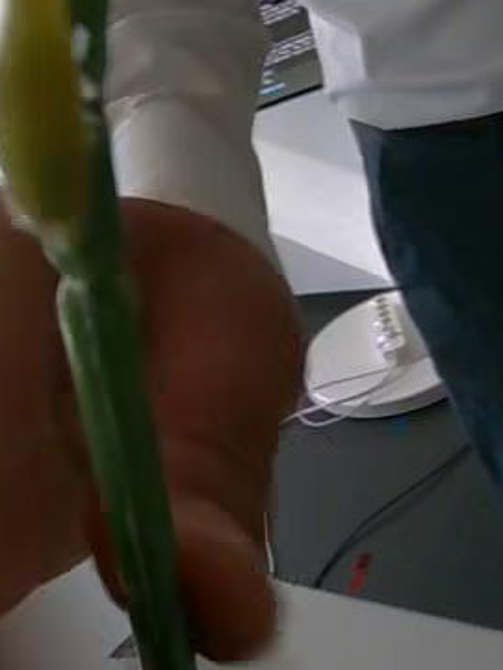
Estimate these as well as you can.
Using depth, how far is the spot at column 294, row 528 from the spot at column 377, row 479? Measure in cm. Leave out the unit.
22

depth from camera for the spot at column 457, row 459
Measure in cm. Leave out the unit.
168

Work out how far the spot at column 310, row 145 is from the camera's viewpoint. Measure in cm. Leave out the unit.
217

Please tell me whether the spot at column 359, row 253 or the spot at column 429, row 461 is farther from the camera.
spot at column 359, row 253

